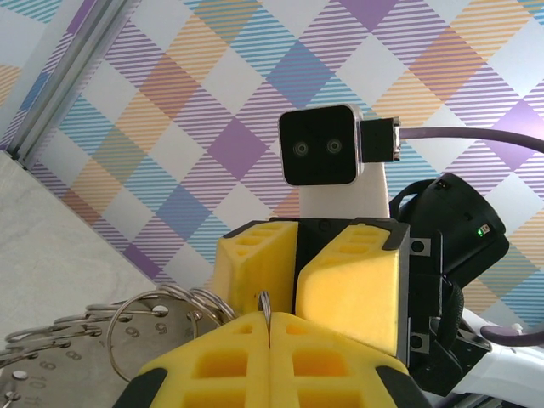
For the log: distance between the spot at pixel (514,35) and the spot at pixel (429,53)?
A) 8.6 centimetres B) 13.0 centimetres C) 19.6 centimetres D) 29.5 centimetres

B) 13.0 centimetres

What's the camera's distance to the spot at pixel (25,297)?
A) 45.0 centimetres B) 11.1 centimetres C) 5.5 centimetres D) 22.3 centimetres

A) 45.0 centimetres

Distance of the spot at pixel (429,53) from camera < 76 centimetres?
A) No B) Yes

B) Yes

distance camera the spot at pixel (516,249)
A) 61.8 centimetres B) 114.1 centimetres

A) 61.8 centimetres

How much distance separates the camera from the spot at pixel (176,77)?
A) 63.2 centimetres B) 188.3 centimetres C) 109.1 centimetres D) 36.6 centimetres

A) 63.2 centimetres

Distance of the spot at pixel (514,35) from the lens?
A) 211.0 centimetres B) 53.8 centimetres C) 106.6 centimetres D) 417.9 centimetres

B) 53.8 centimetres

